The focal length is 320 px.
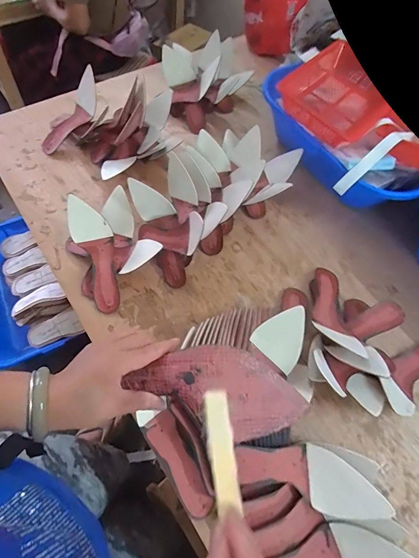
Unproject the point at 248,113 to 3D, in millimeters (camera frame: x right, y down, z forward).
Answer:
(133, -575, 1054)

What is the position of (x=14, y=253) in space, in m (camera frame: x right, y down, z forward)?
(-0.863, -0.116, 1.357)

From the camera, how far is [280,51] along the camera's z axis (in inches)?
46.70

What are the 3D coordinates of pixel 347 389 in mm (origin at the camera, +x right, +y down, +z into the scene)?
(246, 192, 646)

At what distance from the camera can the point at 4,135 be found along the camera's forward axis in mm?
859

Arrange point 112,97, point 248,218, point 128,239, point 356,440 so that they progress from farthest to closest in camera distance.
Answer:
point 112,97, point 248,218, point 128,239, point 356,440

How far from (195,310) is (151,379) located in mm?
352

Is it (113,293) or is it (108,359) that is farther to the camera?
(113,293)

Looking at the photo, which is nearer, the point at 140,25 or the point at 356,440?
the point at 356,440

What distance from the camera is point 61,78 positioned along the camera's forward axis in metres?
1.47

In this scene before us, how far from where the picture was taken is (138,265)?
66.7 centimetres

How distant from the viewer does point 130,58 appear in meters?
1.41

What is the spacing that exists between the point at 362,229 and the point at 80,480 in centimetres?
86.0

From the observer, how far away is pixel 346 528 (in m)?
0.68

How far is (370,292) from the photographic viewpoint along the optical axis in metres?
0.81

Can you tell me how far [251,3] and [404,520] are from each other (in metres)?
1.49

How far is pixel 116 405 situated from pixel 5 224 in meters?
1.35

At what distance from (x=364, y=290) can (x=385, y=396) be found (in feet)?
0.81

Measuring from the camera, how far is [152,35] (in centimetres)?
221.8

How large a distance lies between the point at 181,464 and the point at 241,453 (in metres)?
0.11

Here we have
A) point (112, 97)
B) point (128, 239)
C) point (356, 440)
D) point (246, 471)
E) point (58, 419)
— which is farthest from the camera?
point (112, 97)

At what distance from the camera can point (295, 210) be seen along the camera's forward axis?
34.77 inches
